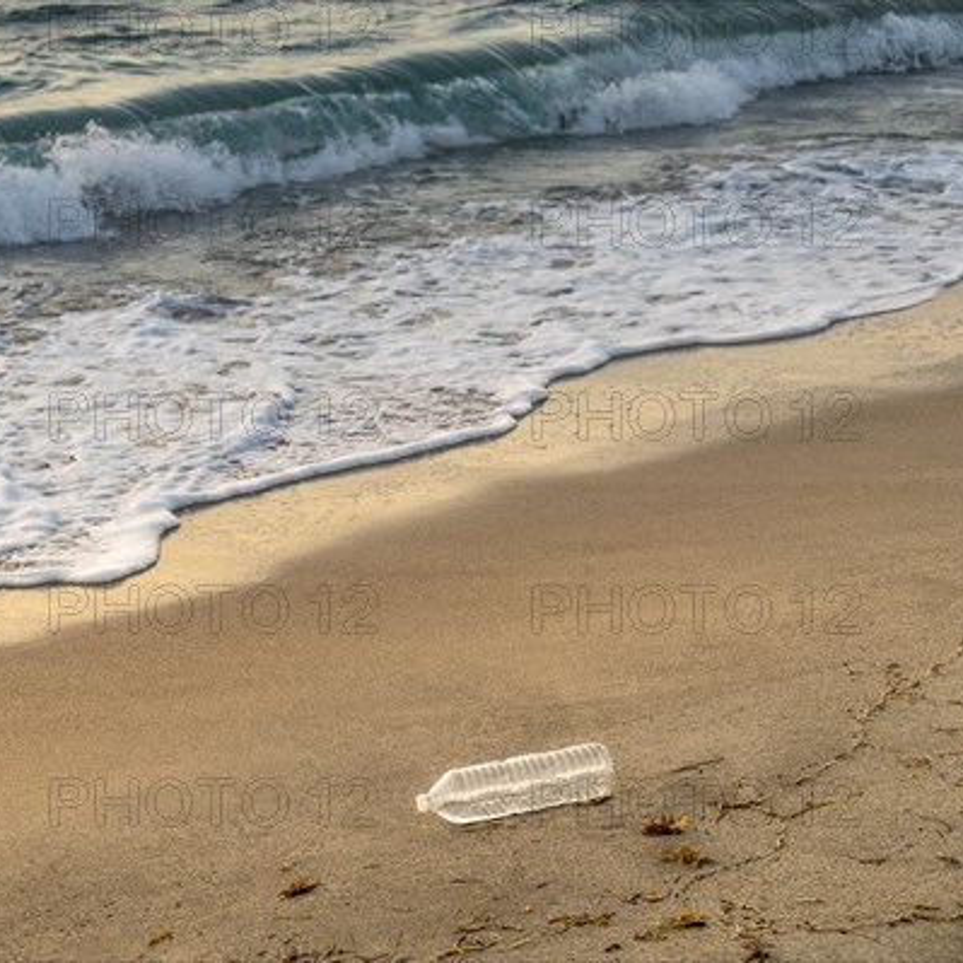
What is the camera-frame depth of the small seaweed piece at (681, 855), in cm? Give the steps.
Edges: (661, 850), (710, 859)
Real size across the view ≈ 11.4 cm
Size in the image = √((710 − 661)² + (859 − 850)²) = 50 px
Focal length ≈ 1970 px
Depth = focal length × real size / size in the image = 1970 × 11.4 / 50 = 449.2 cm
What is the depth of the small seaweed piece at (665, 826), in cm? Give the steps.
Edges: (641, 827), (690, 823)
Real size across the view ≈ 11.4 cm
Size in the image = √((690 − 641)² + (827 − 823)²) = 49 px
Depth = focal length × real size / size in the image = 1970 × 11.4 / 49 = 458.3 cm
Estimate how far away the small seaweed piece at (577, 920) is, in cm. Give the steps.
Edges: (548, 922), (612, 918)
Real size across the view ≈ 13.9 cm
Size in the image = √((612 − 548)² + (922 − 918)²) = 64 px
Depth = focal length × real size / size in the image = 1970 × 13.9 / 64 = 427.9 cm
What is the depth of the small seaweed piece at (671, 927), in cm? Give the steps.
Edges: (634, 938), (709, 917)
Real size across the view ≈ 16.4 cm
Size in the image = √((709 − 634)² + (938 − 917)²) = 78 px
Depth = focal length × real size / size in the image = 1970 × 16.4 / 78 = 414.2 cm
